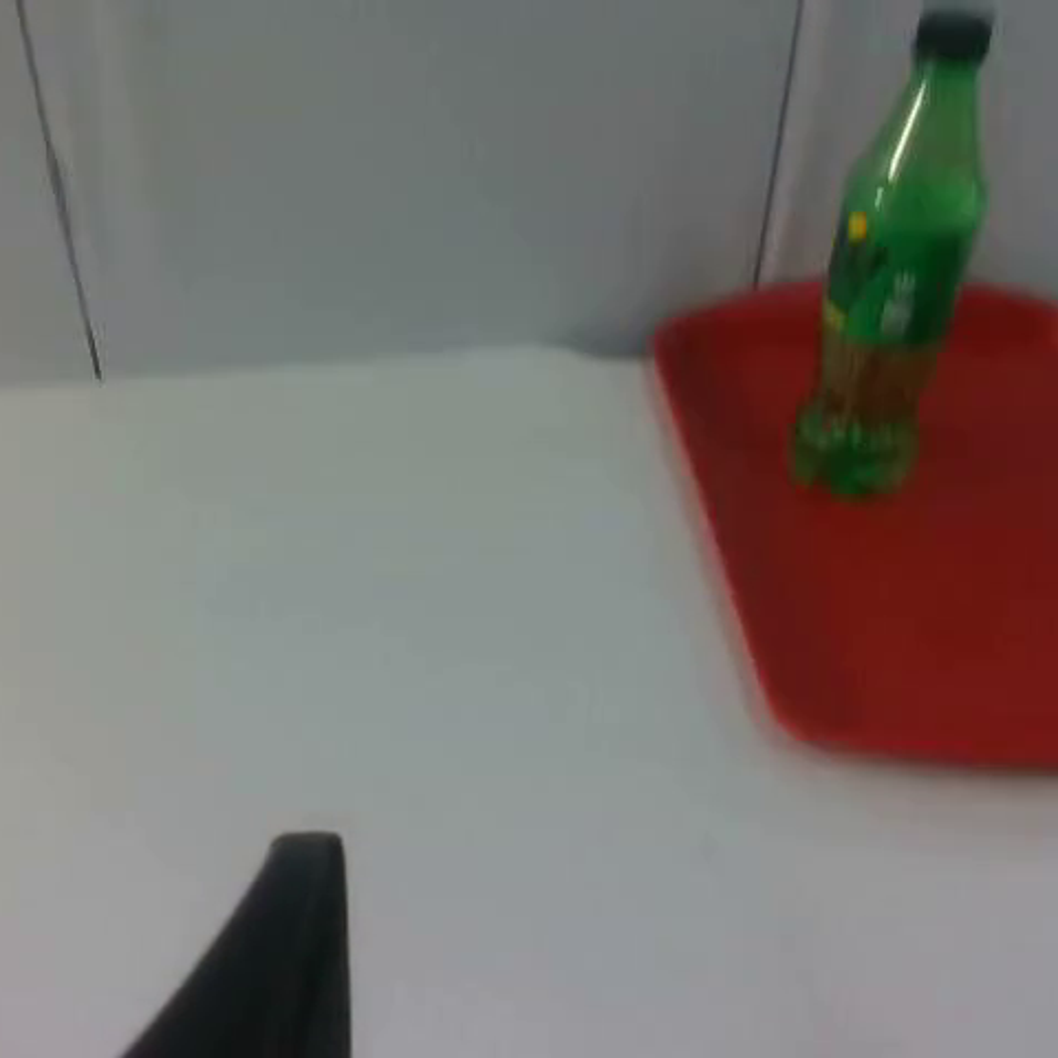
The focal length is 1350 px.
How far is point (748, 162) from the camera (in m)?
0.758
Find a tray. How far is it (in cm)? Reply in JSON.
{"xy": [924, 598], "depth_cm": 62.7}
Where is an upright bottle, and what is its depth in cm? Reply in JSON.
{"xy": [884, 265], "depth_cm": 60.4}
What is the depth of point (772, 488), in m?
0.696
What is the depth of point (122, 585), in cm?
65.1
